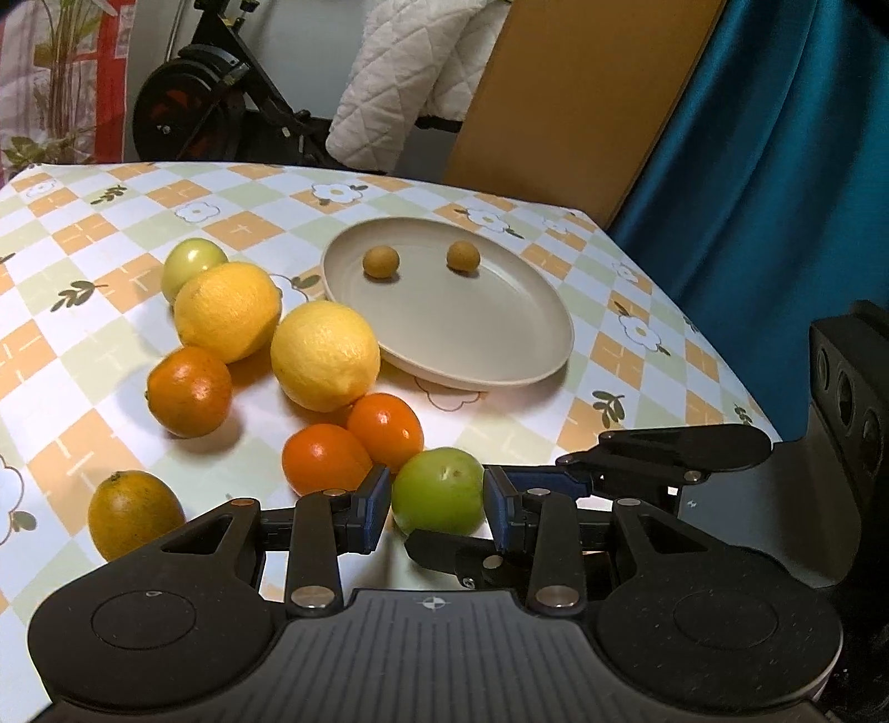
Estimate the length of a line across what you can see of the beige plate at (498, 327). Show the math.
True size ≈ 18.8 cm
Edges: (322, 258), (570, 352)
Size in the image = √((570 - 322)² + (352 - 258)²) = 265 px
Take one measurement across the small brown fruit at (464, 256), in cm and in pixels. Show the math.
True size ≈ 2.9 cm
Edges: (447, 253), (480, 260)
Size in the image = √((480 - 447)² + (260 - 253)²) = 34 px
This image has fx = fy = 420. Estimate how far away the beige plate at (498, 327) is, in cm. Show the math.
Distance from the camera = focal length × true size / size in the image = 420 × 18.8 / 265 = 29.8 cm
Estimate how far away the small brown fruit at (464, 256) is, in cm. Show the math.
Distance from the camera = focal length × true size / size in the image = 420 × 2.9 / 34 = 35.8 cm
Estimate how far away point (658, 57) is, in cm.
44.3
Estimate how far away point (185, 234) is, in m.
0.288
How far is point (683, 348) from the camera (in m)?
0.418
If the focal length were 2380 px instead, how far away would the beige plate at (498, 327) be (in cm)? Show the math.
Distance from the camera = focal length × true size / size in the image = 2380 × 18.8 / 265 = 168.8 cm
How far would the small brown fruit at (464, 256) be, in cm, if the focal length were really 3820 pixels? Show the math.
Distance from the camera = focal length × true size / size in the image = 3820 × 2.9 / 34 = 325.8 cm
